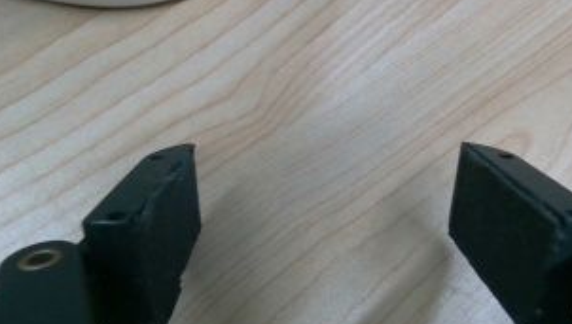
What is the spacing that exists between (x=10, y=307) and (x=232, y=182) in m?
0.063

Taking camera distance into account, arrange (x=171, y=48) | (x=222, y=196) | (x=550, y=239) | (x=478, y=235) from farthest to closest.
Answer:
(x=171, y=48) > (x=222, y=196) > (x=478, y=235) > (x=550, y=239)

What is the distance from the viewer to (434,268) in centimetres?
10.5

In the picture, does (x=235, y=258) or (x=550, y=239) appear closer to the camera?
(x=550, y=239)

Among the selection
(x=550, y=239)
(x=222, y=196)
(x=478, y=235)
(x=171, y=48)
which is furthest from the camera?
(x=171, y=48)

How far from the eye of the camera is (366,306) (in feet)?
0.327

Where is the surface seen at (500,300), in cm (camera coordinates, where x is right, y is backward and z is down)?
(4.3, -7.9, 2.8)

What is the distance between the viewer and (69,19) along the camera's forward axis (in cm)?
13.4

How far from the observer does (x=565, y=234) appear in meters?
0.064

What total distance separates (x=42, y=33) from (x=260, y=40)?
6.7 centimetres

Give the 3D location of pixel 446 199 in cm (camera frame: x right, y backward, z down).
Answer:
(4.5, -11.3, 1.1)

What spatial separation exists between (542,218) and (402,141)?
57mm

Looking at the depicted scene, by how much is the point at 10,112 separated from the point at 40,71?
0.051 feet

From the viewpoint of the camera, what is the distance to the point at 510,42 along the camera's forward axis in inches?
5.50

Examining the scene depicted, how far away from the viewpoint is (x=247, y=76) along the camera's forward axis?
128mm

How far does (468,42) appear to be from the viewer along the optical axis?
5.46 inches

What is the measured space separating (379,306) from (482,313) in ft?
0.086

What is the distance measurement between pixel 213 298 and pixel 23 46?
0.097 metres

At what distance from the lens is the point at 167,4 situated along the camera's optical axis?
14.0 cm

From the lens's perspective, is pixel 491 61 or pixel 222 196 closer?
pixel 222 196

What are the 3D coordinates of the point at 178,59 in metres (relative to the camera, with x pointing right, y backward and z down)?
(-0.033, -0.130, -0.031)

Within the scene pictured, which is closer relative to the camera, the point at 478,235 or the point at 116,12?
the point at 478,235

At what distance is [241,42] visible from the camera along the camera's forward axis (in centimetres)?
13.4
